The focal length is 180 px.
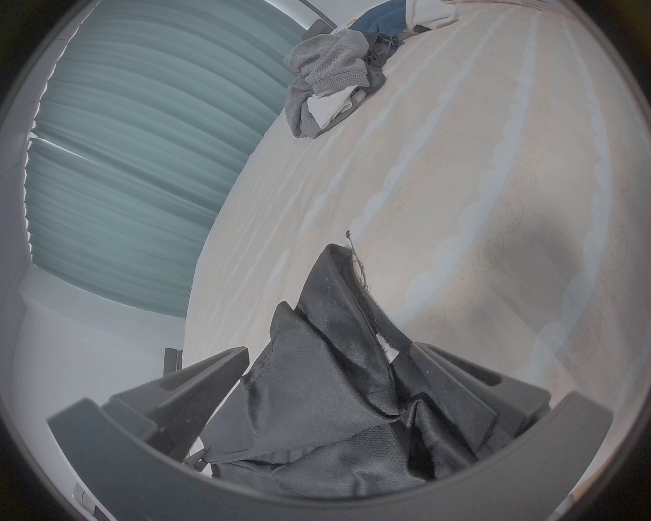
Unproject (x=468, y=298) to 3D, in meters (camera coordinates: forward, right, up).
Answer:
(0.080, 0.080, -0.020)

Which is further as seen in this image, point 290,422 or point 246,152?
point 246,152

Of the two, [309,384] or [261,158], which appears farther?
[261,158]

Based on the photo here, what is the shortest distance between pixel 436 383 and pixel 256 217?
1.337ft

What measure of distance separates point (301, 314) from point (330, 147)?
0.235 meters

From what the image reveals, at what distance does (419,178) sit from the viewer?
122 millimetres

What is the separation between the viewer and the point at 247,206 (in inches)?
18.75

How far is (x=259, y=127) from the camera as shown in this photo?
1111 millimetres

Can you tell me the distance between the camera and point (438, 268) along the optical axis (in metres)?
0.097

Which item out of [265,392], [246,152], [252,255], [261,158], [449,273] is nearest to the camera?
[449,273]

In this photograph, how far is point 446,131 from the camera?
111 millimetres

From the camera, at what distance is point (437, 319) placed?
89 millimetres

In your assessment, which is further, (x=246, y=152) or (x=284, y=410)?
(x=246, y=152)

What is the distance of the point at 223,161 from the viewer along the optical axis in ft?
3.818

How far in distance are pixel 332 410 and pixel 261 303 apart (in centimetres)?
17.1

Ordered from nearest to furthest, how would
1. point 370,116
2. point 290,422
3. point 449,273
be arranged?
1. point 449,273
2. point 290,422
3. point 370,116

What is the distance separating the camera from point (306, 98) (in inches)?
10.40

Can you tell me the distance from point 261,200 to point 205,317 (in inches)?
16.25

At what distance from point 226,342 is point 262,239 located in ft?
0.708

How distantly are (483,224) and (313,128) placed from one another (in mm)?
309

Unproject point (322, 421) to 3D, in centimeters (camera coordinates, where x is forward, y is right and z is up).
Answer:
(9.9, -0.2, -11.4)

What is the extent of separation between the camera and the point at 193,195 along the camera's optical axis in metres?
1.212

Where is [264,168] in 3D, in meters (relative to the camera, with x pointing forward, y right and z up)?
(0.502, -0.194, 0.295)
